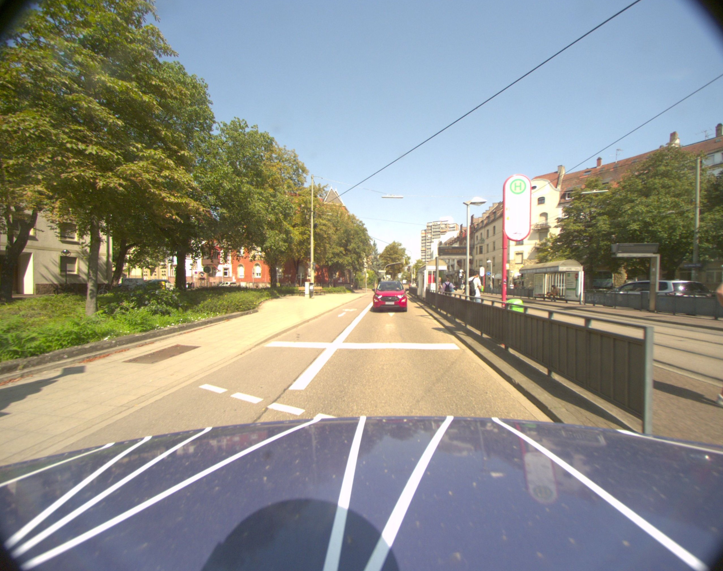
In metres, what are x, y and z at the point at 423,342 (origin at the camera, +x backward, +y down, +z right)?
(-7.84, 1.74, 1.87)

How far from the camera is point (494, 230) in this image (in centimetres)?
5685

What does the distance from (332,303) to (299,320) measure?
7.47 metres

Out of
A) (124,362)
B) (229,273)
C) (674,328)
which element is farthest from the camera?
(229,273)

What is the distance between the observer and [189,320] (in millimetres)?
8569

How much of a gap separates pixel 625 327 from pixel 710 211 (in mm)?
22173

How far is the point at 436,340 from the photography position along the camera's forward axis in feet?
26.0

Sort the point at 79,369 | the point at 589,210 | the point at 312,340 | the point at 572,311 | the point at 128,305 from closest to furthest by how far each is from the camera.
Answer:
the point at 79,369, the point at 312,340, the point at 128,305, the point at 572,311, the point at 589,210

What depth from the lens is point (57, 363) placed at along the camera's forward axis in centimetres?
458

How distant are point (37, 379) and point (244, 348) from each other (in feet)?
10.6

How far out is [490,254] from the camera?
5851 centimetres

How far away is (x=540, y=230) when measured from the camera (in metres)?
45.4

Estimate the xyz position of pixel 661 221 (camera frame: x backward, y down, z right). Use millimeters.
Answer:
(-20343, -5042, 23843)

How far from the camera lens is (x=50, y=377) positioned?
4326 millimetres

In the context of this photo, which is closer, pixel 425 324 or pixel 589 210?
pixel 425 324

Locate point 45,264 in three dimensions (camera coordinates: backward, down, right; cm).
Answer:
(-2160, -172, -2642)

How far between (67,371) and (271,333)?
13.8 ft

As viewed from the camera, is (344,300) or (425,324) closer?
(425,324)

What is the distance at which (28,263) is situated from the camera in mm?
20778

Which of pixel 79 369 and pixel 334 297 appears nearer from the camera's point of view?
pixel 79 369

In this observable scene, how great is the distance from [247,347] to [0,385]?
3646 mm

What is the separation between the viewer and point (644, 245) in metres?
22.3

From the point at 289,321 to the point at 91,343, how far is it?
5.53 meters
